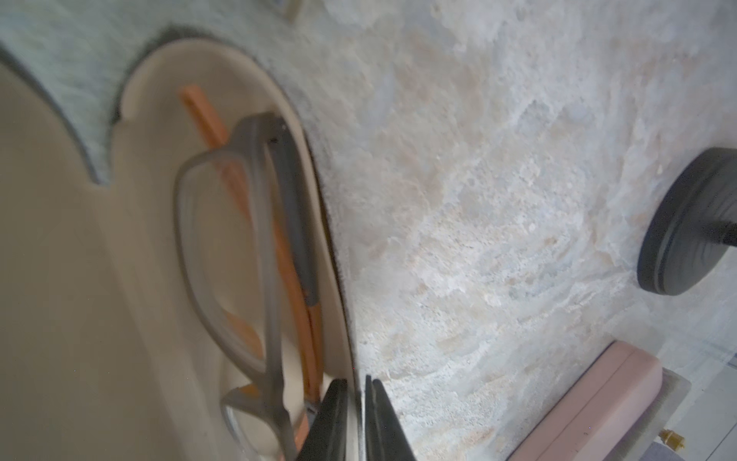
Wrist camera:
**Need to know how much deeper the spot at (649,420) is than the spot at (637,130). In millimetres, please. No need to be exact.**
Roughly 89 millimeters.

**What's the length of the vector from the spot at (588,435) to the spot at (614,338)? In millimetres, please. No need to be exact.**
Roughly 85 millimeters.

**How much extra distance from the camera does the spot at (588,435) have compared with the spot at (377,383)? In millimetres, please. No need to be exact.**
Roughly 121 millimeters.

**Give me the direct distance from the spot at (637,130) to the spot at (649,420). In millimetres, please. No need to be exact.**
Roughly 260 millimeters.

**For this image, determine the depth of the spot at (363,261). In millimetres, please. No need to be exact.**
Roughly 110 millimeters.

